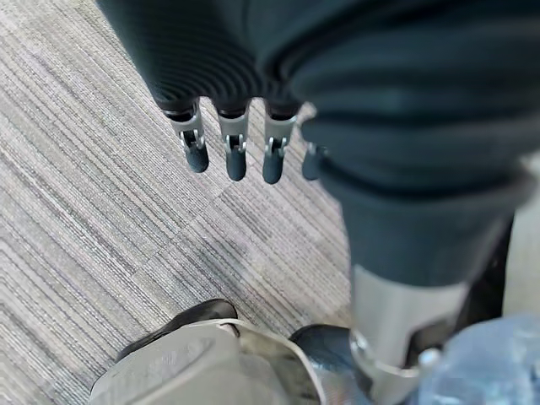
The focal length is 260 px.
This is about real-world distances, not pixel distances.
The estimated distance from the spot at pixel 519,278 to the spot at pixel 271,87 is 23.9 inches.
From where the picture was taken, the spot at pixel 523,278 is about 18.2 inches away.
The actual distance between the spot at pixel 187,121 and the spot at pixel 523,278 is close to 23.7 inches.
The distance between the lens and the spot at pixel 271,87 is 3.1 inches.
